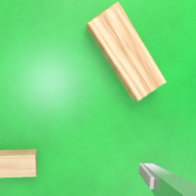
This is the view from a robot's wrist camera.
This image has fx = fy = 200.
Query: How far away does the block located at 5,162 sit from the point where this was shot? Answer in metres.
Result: about 0.173 metres
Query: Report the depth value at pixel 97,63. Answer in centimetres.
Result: about 18.6 centimetres
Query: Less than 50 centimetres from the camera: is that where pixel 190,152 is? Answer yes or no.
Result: yes
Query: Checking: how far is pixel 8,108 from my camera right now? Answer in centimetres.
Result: about 17.8 centimetres
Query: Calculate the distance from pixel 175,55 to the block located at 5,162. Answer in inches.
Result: about 7.4 inches
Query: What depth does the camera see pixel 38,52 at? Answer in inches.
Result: about 6.9 inches
